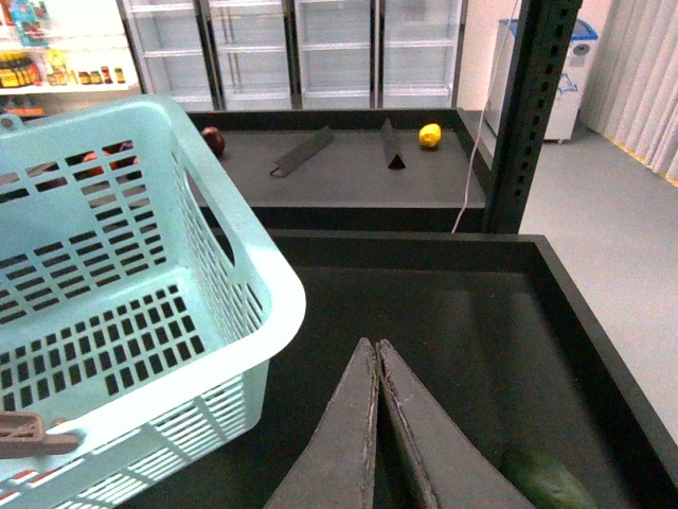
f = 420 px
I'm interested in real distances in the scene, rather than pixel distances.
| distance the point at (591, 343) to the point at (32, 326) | 642 millimetres. |
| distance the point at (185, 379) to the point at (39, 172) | 264 millimetres. |
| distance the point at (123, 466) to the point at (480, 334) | 534 millimetres. |
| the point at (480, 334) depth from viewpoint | 654 millimetres. |
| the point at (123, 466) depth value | 249 millimetres. |
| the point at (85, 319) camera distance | 421 millimetres. |
